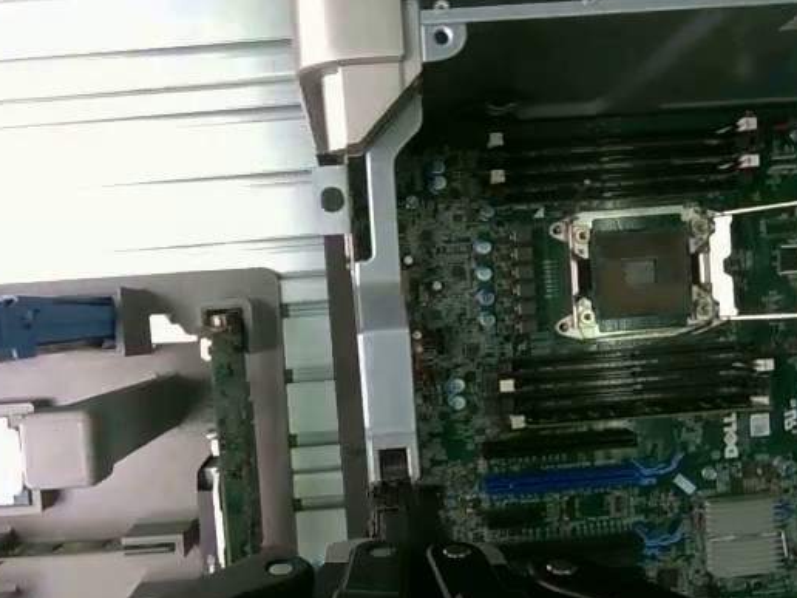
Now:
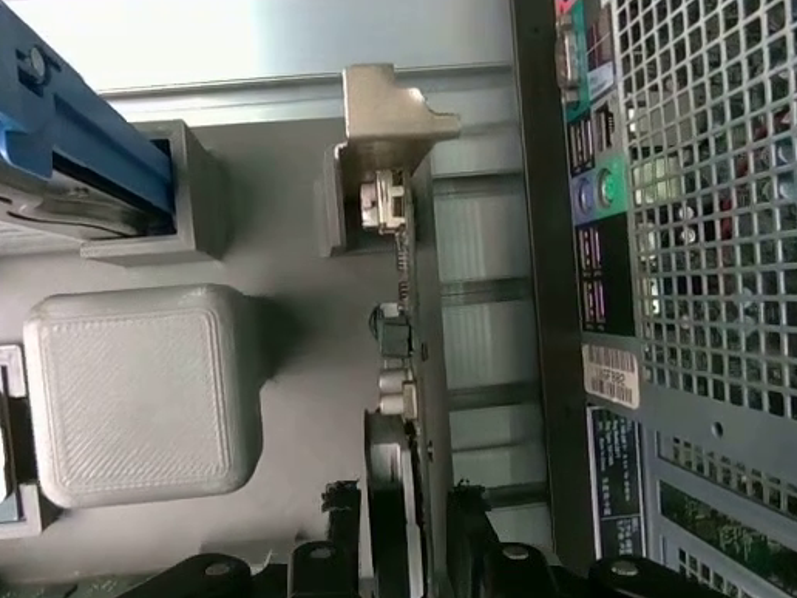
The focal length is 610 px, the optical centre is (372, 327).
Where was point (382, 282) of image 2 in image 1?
[246, 368]
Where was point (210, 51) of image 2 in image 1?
[149, 228]
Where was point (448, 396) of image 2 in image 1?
[291, 438]
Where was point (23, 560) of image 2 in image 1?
[31, 528]
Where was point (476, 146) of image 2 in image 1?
[307, 285]
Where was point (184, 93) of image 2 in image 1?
[133, 253]
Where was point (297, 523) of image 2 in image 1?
[193, 512]
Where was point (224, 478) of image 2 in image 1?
[86, 479]
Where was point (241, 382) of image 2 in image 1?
[95, 444]
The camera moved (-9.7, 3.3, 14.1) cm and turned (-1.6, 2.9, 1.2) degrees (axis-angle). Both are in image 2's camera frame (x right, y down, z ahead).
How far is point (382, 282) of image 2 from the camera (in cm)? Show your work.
Match in image 1: (246, 368)
Lens distortion: small
Corrected for the turn = (246, 368) rotated by (1.6, -2.9, -1.2) degrees = (214, 354)
Disparity in x = 214 - 382 = -168 px
Pixels from centre = 214 - 372 = -158 px
Depth = (focal length * move right - pixels from centre * move ahead) / disparity = (610 * (-9.7) - (-158) * 14.1) / (-168) = (-5917 - (-2227.8)) / (-168) = -3689.2 / (-168) = 22.0 cm
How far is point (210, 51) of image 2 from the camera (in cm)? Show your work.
Match in image 1: (149, 228)
Lens distortion: small
Corrected for the turn = (149, 228) rotated by (1.6, -2.9, -1.2) degrees = (110, 213)
Disparity in y = 213 - 51 = 162 px
Pixels from centre = 213 - 327 = -114 px
Depth = (focal length * move down - pixels from centre * move ahead) / disparity = (610 * 3.3 - (-114) * 14.1) / 162 = (2013 - (-1607.4)) / 162 = 3620.4 / 162 = 22.3 cm
